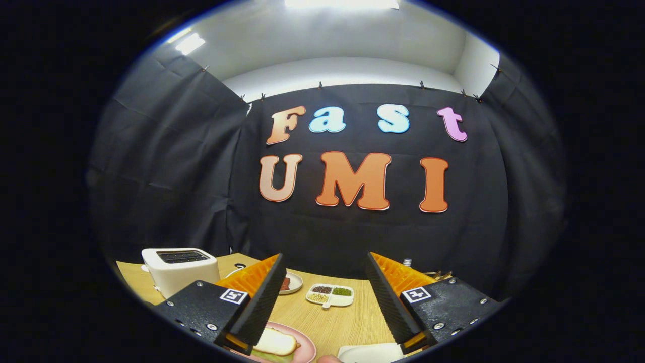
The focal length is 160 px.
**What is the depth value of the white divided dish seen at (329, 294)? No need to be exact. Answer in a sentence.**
The camera sees the white divided dish seen at (329, 294) at a depth of 18in.

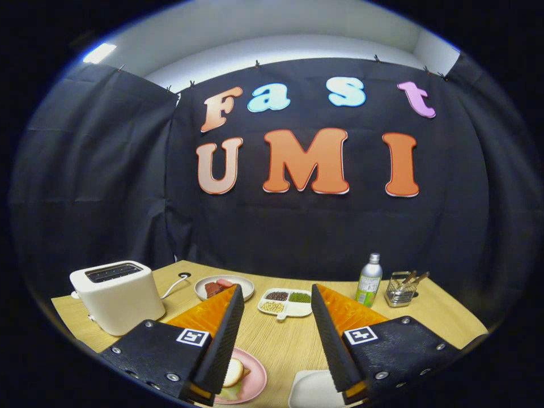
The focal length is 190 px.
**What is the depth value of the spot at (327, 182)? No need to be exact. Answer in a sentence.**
The camera sees the spot at (327, 182) at a depth of 30in.

